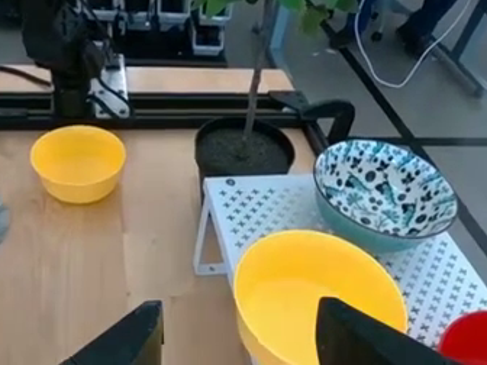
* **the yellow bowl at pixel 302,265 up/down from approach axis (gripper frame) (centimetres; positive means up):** -9.4
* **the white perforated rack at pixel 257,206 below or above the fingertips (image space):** above
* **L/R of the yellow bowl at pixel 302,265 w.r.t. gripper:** right
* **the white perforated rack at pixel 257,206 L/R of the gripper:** right
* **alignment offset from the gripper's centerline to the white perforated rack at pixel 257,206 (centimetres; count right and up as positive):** (5.0, -7.1)
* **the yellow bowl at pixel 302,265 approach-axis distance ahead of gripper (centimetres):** 24.2
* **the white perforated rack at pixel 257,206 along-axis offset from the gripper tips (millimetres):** 326
